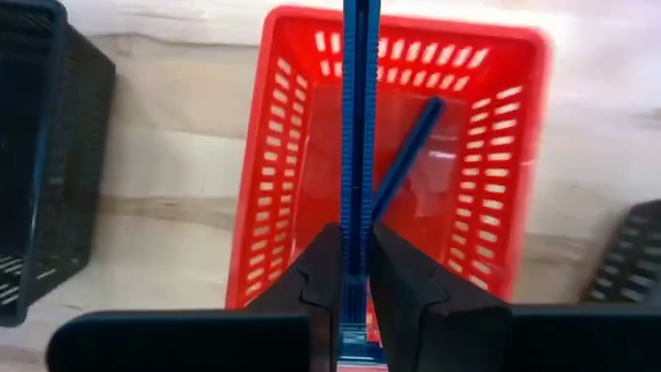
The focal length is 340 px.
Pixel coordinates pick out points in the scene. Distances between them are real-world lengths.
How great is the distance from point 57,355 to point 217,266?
0.170 meters

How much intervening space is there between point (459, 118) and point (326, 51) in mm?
79

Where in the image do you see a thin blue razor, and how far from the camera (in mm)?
[357, 123], 94 mm

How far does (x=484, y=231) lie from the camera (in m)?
0.147

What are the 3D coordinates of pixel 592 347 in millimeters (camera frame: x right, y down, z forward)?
(29, 18, 36)

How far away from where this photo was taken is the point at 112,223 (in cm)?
20.8

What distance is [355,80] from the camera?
3.67 inches

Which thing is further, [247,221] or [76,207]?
[76,207]

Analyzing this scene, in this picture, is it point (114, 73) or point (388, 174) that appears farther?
point (114, 73)

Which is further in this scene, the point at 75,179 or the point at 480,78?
the point at 75,179

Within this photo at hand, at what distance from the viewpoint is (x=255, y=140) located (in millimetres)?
133

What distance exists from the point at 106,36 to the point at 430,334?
0.241 meters

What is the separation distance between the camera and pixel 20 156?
21.2 centimetres

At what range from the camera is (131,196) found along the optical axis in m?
0.206

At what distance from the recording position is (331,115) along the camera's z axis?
0.607 ft

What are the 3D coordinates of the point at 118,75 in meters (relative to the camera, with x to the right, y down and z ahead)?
(-0.128, -0.066, 0.204)

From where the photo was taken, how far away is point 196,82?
7.79 inches

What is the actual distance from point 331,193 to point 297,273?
115mm
